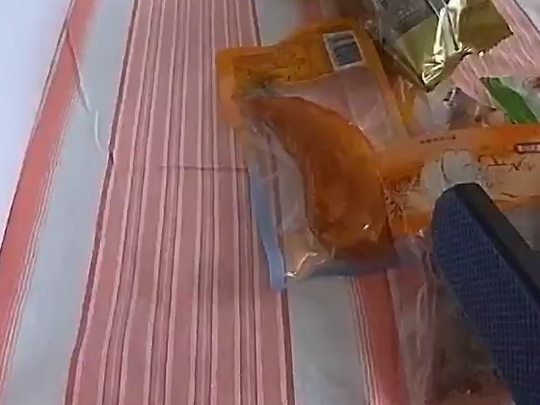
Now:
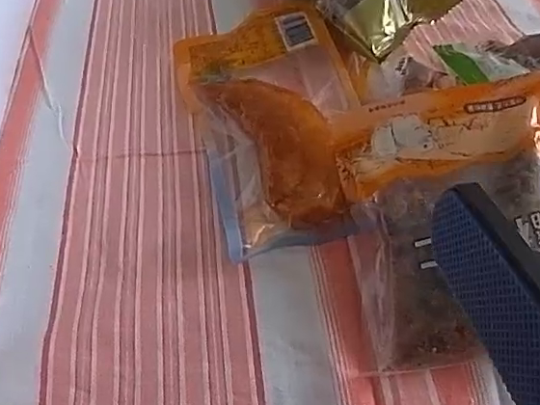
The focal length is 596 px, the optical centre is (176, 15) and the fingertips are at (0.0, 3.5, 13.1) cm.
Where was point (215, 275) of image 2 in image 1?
[252, 301]
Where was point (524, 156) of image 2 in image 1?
out of view
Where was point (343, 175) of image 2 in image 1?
[391, 208]
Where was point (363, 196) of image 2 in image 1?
[408, 231]
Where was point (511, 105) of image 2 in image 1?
out of view
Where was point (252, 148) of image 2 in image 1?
[296, 171]
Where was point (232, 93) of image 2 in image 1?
[278, 110]
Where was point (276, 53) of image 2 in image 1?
[323, 72]
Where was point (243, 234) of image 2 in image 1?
[286, 261]
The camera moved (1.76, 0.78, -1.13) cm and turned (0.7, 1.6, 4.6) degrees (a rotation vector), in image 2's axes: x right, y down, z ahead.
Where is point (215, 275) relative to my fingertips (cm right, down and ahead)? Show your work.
In image 1: (252, 301)
Lens distortion: too large to triangulate
Estimated depth: about 22.8 cm
Right of the camera: about 1.6 cm
Down from the camera: about 10.7 cm
From the fingertips = (right, down, depth) - fingertips = (1.6, 10.7, 22.8) - (0.0, 3.5, 13.1) = (1.6, 7.2, 9.7) cm
Between the fingers? no
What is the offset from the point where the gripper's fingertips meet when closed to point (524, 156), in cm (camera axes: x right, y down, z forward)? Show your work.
In image 1: out of view, so can't triangulate
Estimated depth: about 21.2 cm
Right of the camera: about 14.4 cm
Down from the camera: about 5.8 cm
From the fingertips = (right, down, depth) - fingertips = (14.4, 5.8, 21.2) - (0.0, 3.5, 13.1) = (14.4, 2.3, 8.1) cm
Between the fingers? no
